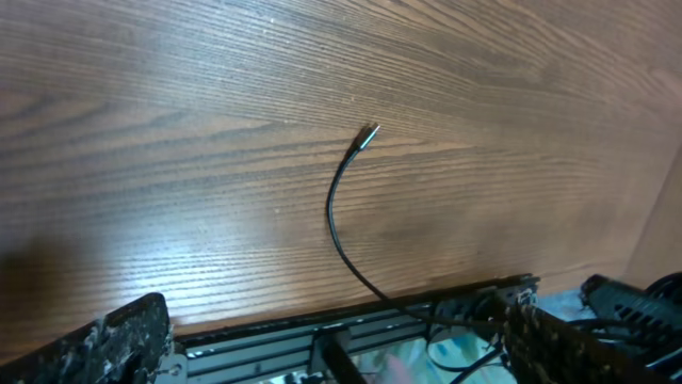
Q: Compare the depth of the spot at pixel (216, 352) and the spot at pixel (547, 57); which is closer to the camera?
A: the spot at pixel (216, 352)
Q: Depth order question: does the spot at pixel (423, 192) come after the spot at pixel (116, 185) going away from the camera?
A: yep
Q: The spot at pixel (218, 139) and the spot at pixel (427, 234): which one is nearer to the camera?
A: the spot at pixel (218, 139)
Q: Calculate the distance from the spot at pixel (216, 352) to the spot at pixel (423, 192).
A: around 28 cm
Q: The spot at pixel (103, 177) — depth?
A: around 25 cm
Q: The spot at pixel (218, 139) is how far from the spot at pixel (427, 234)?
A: around 28 cm
